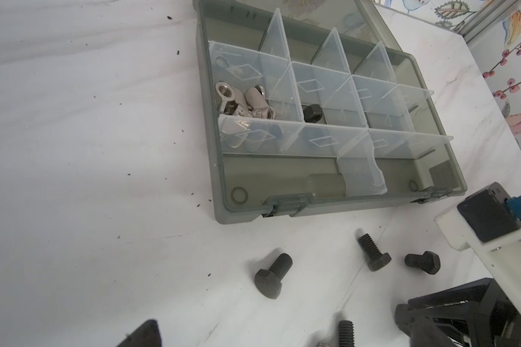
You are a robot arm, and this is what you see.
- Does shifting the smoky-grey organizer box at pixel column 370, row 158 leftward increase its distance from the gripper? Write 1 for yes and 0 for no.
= 0
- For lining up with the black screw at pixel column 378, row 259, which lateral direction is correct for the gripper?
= right
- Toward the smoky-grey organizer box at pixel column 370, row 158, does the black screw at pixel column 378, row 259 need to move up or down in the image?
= up
